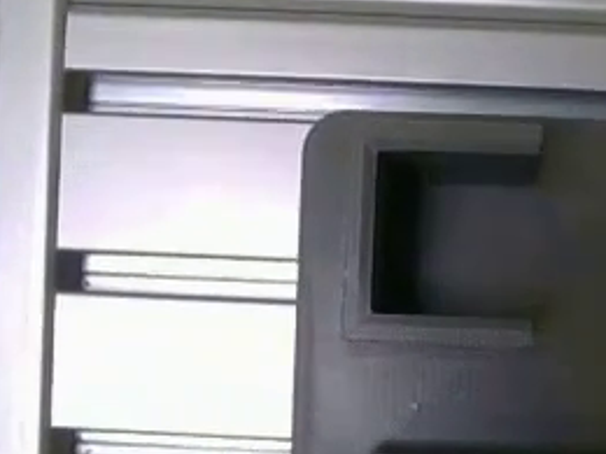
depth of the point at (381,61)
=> About 20.6 centimeters.
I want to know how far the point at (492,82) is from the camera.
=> Maybe 20.2 centimeters.
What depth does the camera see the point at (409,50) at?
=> The camera is 20.6 centimeters from the point at (409,50).
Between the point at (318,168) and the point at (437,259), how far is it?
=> My estimate is 3.2 centimeters.
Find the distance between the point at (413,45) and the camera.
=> Close to 20.5 centimeters.
